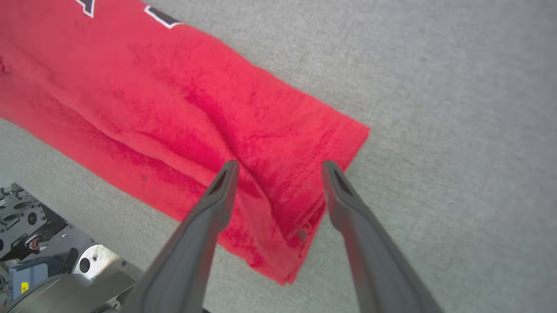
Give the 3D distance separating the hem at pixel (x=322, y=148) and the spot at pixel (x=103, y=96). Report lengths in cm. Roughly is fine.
Around 17 centimetres
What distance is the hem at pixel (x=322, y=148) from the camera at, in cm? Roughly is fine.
Around 13 centimetres
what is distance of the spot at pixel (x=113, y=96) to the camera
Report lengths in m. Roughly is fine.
Around 0.16 metres
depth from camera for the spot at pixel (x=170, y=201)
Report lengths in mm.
Around 152 millimetres
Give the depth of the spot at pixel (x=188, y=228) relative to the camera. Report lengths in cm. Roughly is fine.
Around 7 centimetres
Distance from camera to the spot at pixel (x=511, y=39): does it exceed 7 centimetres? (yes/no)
Yes
